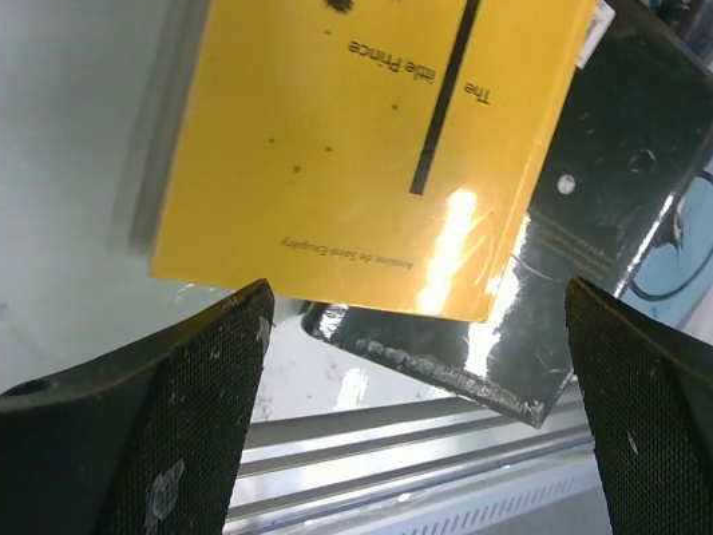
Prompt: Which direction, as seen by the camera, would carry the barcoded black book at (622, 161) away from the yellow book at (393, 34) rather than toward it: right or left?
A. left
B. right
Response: B

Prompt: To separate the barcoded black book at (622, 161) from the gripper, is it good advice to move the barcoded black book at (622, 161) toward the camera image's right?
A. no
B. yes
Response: B

